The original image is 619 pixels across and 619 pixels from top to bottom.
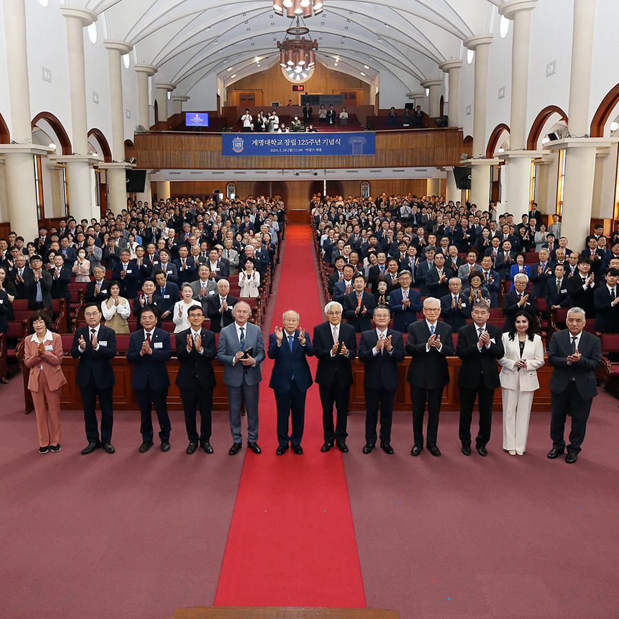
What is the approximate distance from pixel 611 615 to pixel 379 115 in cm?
3262

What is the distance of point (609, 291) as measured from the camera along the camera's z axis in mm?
7918

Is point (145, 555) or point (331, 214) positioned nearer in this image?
point (145, 555)

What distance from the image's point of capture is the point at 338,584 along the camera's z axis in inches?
161

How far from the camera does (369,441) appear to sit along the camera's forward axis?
241 inches

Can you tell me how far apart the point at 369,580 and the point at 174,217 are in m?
14.9

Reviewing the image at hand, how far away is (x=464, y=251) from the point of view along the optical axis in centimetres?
1450

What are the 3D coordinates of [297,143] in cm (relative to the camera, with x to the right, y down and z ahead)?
(-48, -663, 2406)

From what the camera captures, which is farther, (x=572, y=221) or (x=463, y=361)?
(x=572, y=221)

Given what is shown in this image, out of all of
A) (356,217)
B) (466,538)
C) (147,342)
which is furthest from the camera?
(356,217)

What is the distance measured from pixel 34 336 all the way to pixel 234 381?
2.15 m

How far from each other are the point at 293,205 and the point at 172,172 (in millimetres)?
10248

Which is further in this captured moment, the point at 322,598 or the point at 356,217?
the point at 356,217

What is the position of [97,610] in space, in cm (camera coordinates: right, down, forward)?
(-135, 192, 384)

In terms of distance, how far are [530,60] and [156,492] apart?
54.6ft

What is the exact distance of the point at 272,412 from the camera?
7258 mm

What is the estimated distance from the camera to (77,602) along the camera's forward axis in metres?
3.91

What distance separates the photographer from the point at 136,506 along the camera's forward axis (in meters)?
5.09

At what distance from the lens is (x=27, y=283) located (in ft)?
30.2

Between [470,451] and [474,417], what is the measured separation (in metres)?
1.17

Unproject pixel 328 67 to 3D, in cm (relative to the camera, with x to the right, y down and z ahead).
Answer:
(122, -1554, 3875)

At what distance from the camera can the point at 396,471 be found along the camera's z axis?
18.8ft

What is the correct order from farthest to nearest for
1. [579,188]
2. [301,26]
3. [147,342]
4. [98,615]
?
[301,26] > [579,188] > [147,342] > [98,615]
